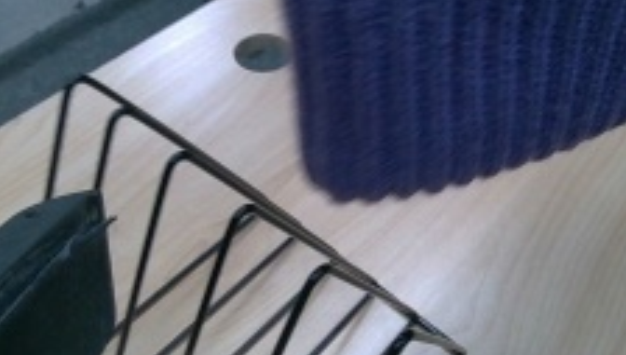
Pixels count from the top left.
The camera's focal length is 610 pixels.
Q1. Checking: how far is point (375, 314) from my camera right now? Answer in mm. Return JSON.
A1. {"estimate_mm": 361}

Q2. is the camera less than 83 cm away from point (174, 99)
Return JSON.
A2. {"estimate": true}

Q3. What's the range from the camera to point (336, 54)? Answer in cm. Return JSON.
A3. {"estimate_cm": 11.2}

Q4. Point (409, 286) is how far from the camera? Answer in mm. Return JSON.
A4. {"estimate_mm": 374}

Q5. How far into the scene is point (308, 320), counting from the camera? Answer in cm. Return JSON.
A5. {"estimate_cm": 35.7}

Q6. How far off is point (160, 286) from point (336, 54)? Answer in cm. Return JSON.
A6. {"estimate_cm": 29.0}

